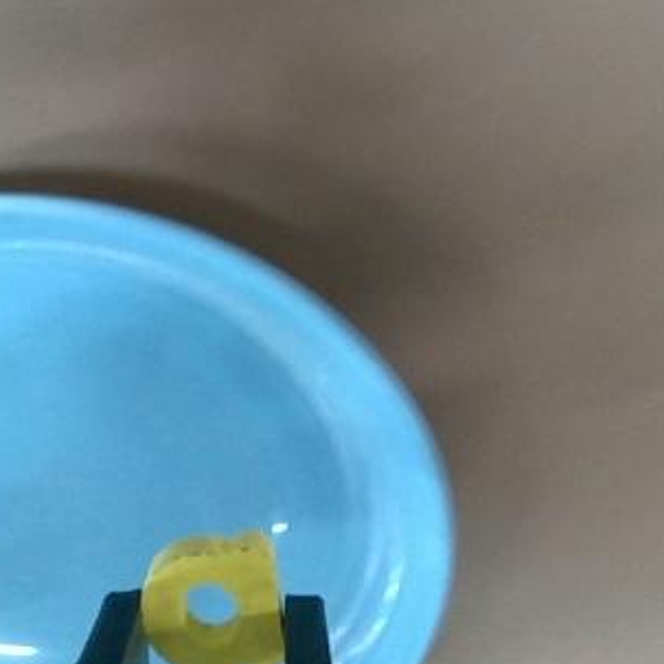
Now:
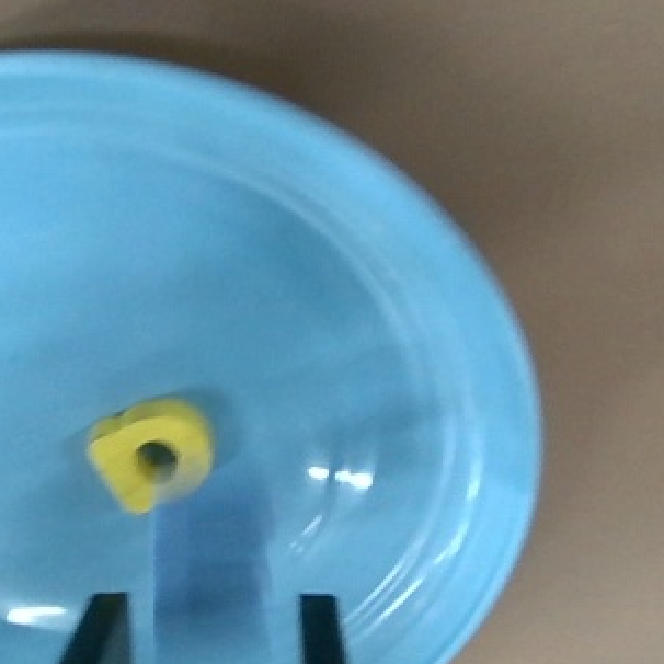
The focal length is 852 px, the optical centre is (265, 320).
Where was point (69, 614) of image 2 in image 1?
[26, 653]
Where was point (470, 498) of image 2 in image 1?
[389, 568]
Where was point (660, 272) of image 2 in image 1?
[568, 376]
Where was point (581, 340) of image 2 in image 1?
[497, 432]
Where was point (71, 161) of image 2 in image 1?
[48, 260]
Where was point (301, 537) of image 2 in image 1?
hidden
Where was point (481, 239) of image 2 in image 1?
[407, 341]
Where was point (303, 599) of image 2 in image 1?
on the gripper
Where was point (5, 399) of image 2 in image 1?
out of view
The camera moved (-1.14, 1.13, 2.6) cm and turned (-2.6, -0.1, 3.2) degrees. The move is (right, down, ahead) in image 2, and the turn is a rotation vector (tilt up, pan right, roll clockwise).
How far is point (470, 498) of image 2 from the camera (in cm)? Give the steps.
Match in image 1: (389, 568)
Lens distortion: small
Corrected for the turn = (389, 568) rotated by (2.6, 0.1, -3.2) degrees = (401, 519)
Shift in x = 401 − 470 = -69 px
Pixels from centre = 401 − 265 = 136 px
Depth = (focal length × move right − pixels from centre × move ahead) / shift = (852 × (-1.14) − 136 × 2.6) / (-69) = (-971.28 − 353.6) / (-69) = -1324.88 / (-69) = 19.2 cm
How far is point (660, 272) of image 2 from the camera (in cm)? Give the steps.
Match in image 1: (568, 376)
Lens distortion: small
Corrected for the turn = (568, 376) rotated by (2.6, 0.1, -3.2) degrees = (571, 320)
Shift in x = 571 − 660 = -89 px
Pixels from centre = 571 − 265 = 306 px
Depth = (focal length × move right − pixels from centre × move ahead) / shift = (852 × (-1.14) − 306 × 2.6) / (-89) = (-971.28 − 795.6) / (-89) = -1766.88 / (-89) = 19.9 cm
